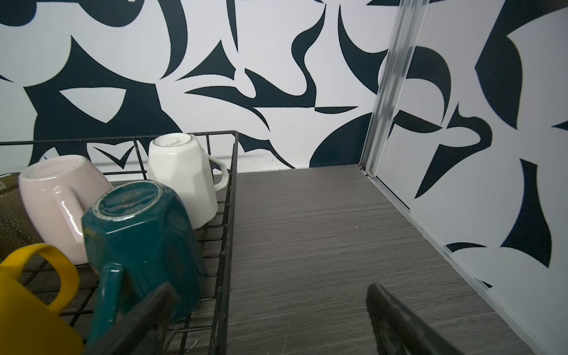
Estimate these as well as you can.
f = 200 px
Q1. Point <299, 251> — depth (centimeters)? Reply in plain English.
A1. In this image, the depth of point <299, 251> is roughly 28.5 cm.

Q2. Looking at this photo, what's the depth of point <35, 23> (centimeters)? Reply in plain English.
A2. The distance from the camera to point <35, 23> is 32.9 cm.

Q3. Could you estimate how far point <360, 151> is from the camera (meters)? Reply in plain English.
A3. The depth of point <360, 151> is 0.520 m.

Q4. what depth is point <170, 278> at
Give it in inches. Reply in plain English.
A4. The depth of point <170, 278> is 6.2 in.

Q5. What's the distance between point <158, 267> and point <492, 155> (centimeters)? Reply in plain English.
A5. Measured in 3D, the distance from point <158, 267> to point <492, 155> is 41.9 cm.

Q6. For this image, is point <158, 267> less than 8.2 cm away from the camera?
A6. No

